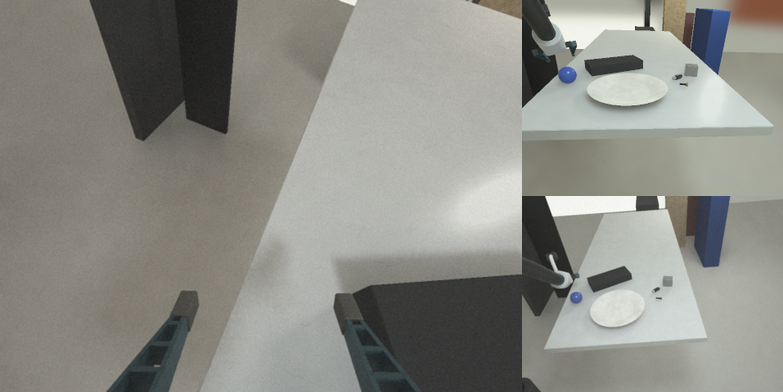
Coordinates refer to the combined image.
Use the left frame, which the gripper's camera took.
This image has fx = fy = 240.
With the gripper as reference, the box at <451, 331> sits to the right.
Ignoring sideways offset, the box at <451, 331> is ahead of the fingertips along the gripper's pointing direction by 1.8 cm.
